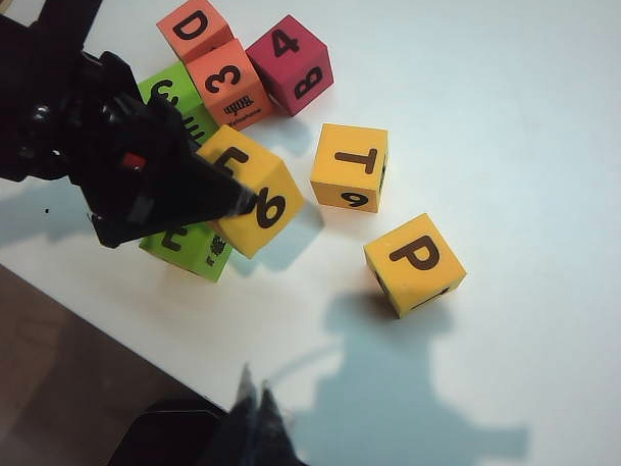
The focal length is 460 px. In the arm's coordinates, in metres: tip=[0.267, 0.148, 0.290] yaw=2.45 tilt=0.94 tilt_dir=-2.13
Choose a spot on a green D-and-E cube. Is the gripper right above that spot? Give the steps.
Green D-and-E cube: at (173, 84)
Going straight down, the gripper lands at: (355, 405)
Error right in the picture ≈ -0.145 m
Error up in the picture ≈ 0.252 m
Picture right, in the arm's axes = (cos(yaw), sin(yaw)) = (cos(2.45), sin(2.45)) = (-0.770, 0.638)
Picture up, in the arm's axes = (-sin(yaw), cos(yaw)) = (-0.638, -0.770)
Move = error right × picture right + error up × picture up = -0.145 × (-0.770, 0.638) + 0.252 × (-0.638, -0.770) = (-0.049, -0.287) m
Goal = tip + move = (0.267, 0.148) + (-0.049, -0.287) = (0.218, -0.139) m
Length of the move = √((-0.049)² + (-0.287)²) = 0.291 m
Lined up (within 0.02 m)? 0.291 ≥ 0.02, so no
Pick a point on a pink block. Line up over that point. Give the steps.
Pink block: at (291, 62)
Going straight down, the gripper lands at: (355, 405)
Error right in the picture ≈ -0.043 m
Error up in the picture ≈ 0.262 m
Picture right, in the arm's axes = (cos(yaw), sin(yaw)) = (cos(2.45), sin(2.45)) = (-0.770, 0.638)
Picture up, in the arm's axes = (-sin(yaw), cos(yaw)) = (-0.638, -0.770)
Move = error right × picture right + error up × picture up = -0.043 × (-0.770, 0.638) + 0.262 × (-0.638, -0.770) = (-0.134, -0.229) m
Goal = tip + move = (0.267, 0.148) + (-0.134, -0.229) = (0.133, -0.081) m
Length of the move = √((-0.134)² + (-0.229)²) = 0.265 m
Lined up to begin with (within 0.02 m)? 0.265 ≥ 0.02, so no
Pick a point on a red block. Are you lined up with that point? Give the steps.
Red block: at (194, 30)
Going straight down, the gripper lands at: (355, 405)
Error right in the picture ≈ -0.132 m
Error up in the picture ≈ 0.306 m
Picture right, in the arm's axes = (cos(yaw), sin(yaw)) = (cos(2.45), sin(2.45)) = (-0.770, 0.638)
Picture up, in the arm's axes = (-sin(yaw), cos(yaw)) = (-0.638, -0.770)
Move = error right × picture right + error up × picture up = -0.132 × (-0.770, 0.638) + 0.306 × (-0.638, -0.770) = (-0.094, -0.320) m
Goal = tip + move = (0.267, 0.148) + (-0.094, -0.320) = (0.173, -0.172) m
Length of the move = √((-0.094)² + (-0.320)²) = 0.334 m
Lined up (within 0.02 m)? 0.334 ≥ 0.02, so no
